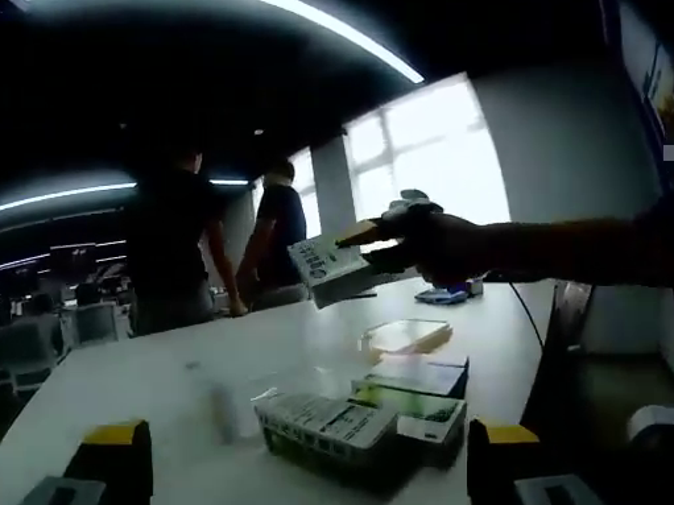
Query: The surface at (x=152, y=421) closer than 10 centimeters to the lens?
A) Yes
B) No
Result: B) No
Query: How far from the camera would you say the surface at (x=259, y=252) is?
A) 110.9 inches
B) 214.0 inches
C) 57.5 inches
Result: C) 57.5 inches
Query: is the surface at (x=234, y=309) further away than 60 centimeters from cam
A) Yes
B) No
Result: A) Yes
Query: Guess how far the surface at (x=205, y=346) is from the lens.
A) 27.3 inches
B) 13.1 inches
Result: A) 27.3 inches
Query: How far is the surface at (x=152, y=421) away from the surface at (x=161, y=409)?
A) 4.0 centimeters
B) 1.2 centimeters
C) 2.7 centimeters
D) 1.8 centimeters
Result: A) 4.0 centimeters
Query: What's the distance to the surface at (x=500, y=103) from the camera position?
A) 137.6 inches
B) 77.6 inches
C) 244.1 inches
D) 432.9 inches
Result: B) 77.6 inches
